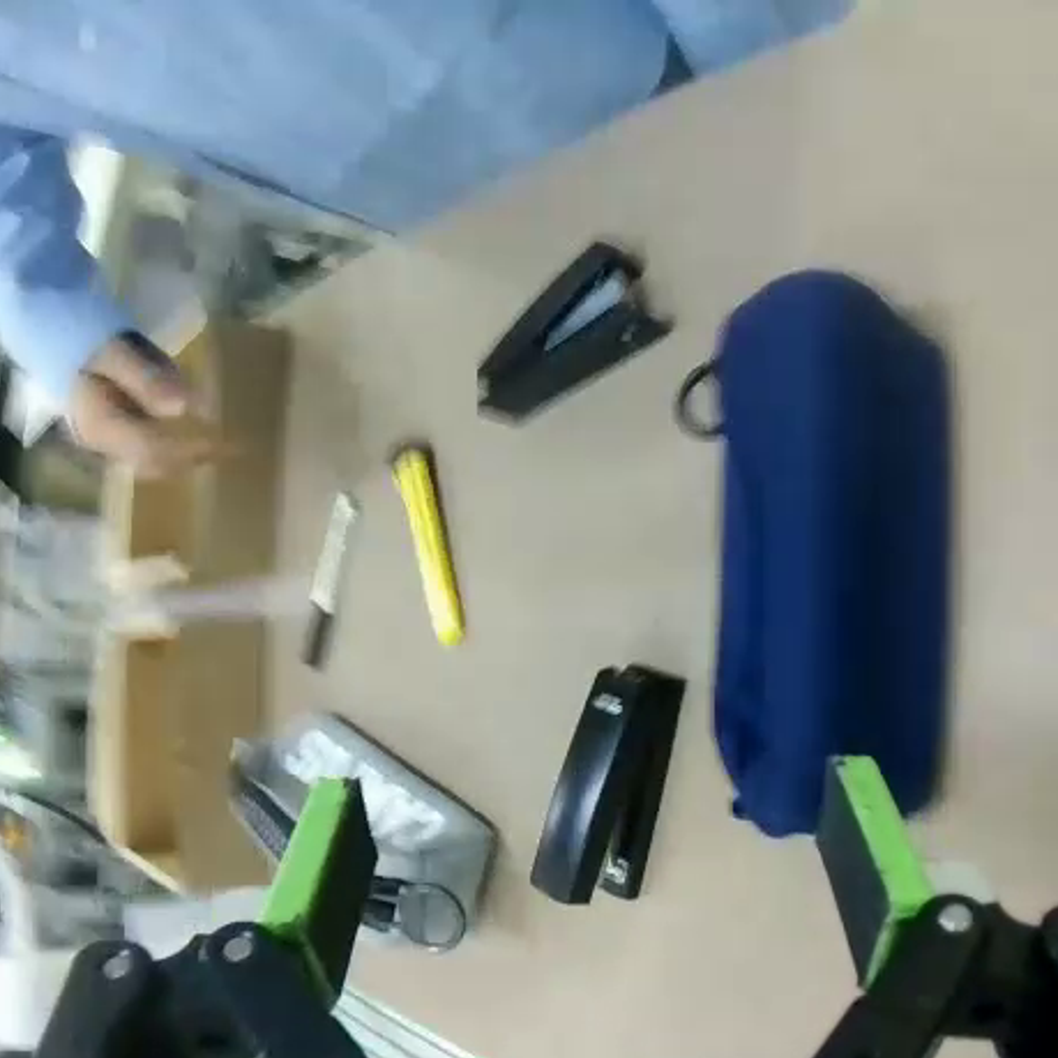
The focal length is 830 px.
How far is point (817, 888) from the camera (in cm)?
33.6
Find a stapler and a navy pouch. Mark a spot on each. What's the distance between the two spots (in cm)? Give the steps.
Stapler: pixel (609, 780), depth ~ 37.3 cm
Navy pouch: pixel (830, 533), depth ~ 26.5 cm
Offset across the image ~ 12.8 cm
Depth offset = 37.3 - 26.5 = 10.8 cm
Distance = sqrt(offset across the image**2 + depth offset**2) = sqrt(12.8**2 + 10.8**2) = 16.7 cm
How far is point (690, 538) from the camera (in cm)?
40.0
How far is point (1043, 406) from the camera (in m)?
0.28
